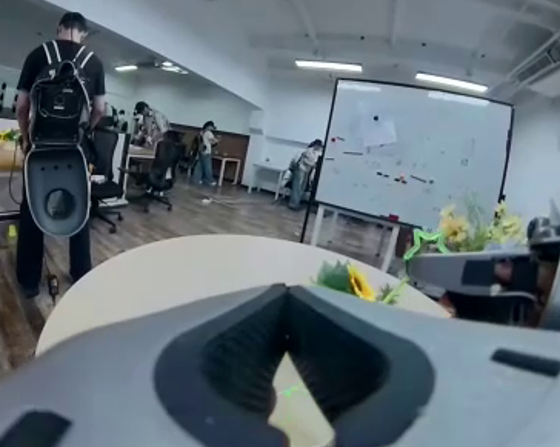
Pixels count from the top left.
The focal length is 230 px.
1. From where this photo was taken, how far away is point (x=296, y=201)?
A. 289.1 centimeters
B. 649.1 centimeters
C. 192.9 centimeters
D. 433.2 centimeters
D
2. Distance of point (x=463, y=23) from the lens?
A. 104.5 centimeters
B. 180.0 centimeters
B
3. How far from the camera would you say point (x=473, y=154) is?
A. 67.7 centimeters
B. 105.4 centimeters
B
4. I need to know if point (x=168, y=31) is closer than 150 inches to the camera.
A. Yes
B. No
A
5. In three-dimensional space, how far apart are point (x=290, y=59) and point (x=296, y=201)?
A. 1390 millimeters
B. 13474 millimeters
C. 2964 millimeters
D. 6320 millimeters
C
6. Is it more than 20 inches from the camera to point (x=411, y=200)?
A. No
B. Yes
B
